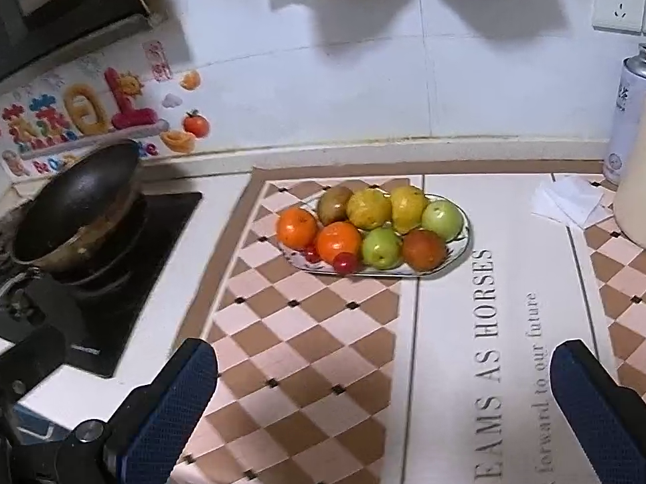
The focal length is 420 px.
Compared to 2.5 centimeters, is the brownish fruit at (424,249) wider?
[1] No
[2] Yes

2

Find the depth of the spray can.
[1] 186.1 centimeters
[2] 49.4 centimeters
[3] 25.4 centimeters
[4] 95.8 centimeters

2

